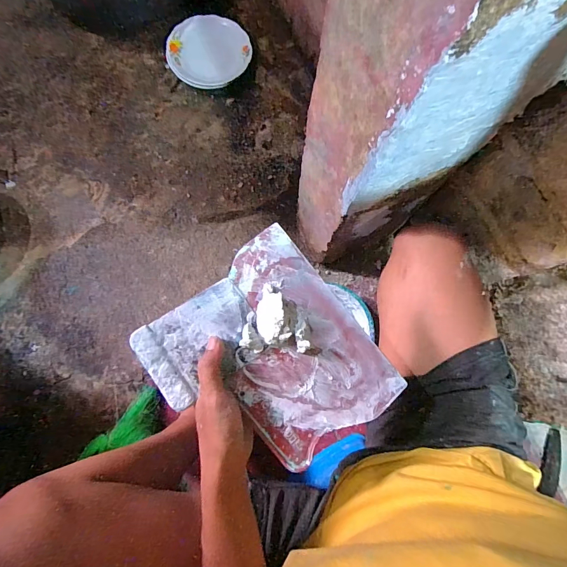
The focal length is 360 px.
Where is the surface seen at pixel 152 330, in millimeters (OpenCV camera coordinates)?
(-114, 41, 311)

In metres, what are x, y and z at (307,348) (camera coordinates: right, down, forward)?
(0.022, 0.061, 0.335)

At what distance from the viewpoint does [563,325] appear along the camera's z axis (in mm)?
530

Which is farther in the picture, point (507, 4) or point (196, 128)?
point (196, 128)

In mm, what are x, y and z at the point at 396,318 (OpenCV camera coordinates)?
(156, 48, 496)

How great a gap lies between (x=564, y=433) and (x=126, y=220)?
1.054m

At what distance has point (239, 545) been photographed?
31.0 cm

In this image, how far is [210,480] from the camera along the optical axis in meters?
0.306

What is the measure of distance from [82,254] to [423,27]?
2.569 ft

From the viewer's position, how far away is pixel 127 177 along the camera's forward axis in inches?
33.71

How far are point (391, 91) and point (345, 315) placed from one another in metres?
0.203

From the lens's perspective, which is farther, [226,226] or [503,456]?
[226,226]

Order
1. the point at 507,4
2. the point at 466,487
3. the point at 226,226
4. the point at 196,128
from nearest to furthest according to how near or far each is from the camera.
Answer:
the point at 507,4
the point at 466,487
the point at 226,226
the point at 196,128

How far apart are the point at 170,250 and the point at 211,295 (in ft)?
1.648

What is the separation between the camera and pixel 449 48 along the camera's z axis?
218 millimetres

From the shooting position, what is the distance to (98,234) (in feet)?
2.646

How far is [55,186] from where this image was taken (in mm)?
842

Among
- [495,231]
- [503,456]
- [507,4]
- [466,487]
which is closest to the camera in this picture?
[507,4]

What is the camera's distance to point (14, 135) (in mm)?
889

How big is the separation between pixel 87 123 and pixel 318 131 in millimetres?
731

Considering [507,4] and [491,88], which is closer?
[507,4]

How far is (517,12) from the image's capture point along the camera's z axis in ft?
0.663

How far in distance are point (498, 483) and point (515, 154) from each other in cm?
35.4
